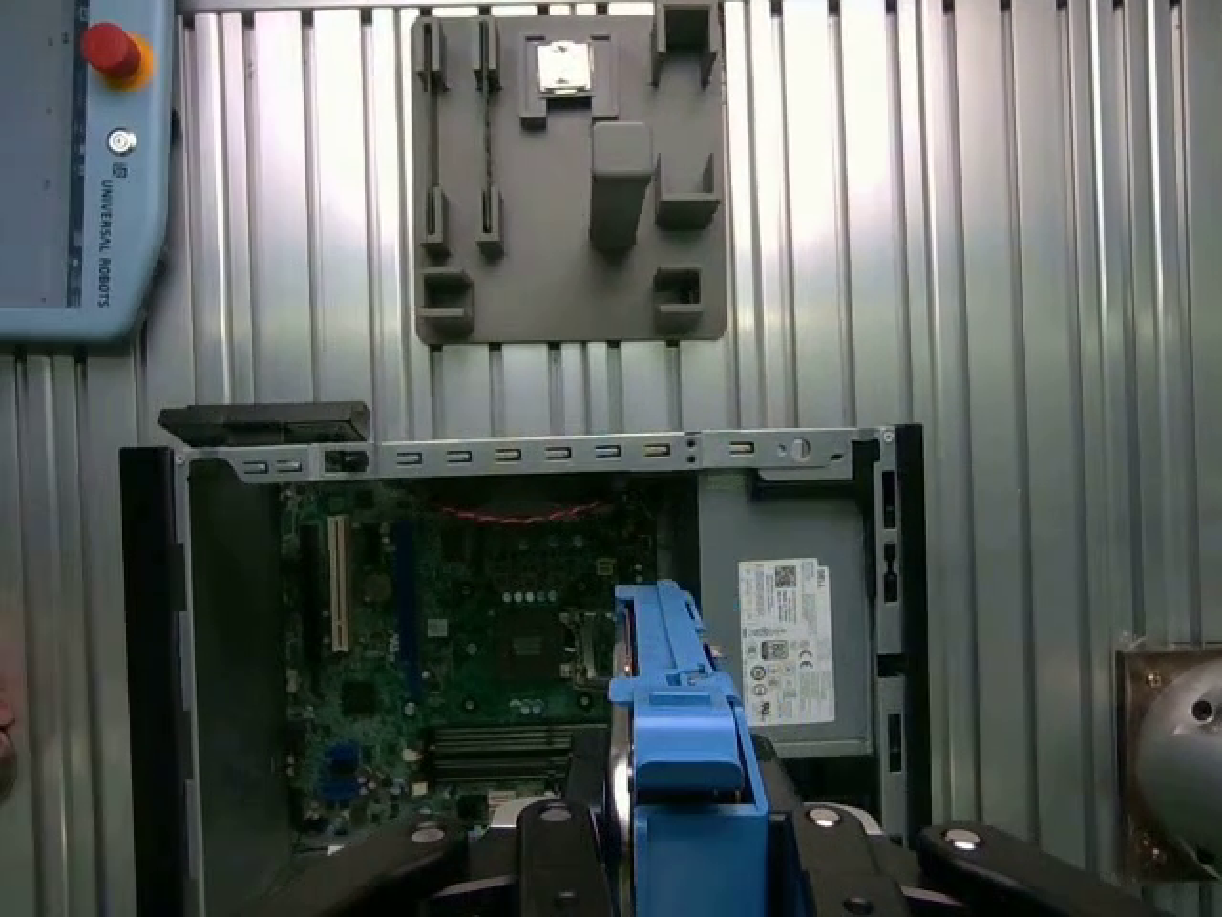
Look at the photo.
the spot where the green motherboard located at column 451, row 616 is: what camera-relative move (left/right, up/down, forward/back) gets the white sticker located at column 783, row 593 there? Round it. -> 18 centimeters left / 4 centimeters down / 14 centimeters forward.
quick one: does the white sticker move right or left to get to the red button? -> Left.
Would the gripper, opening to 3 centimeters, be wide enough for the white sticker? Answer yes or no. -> No.
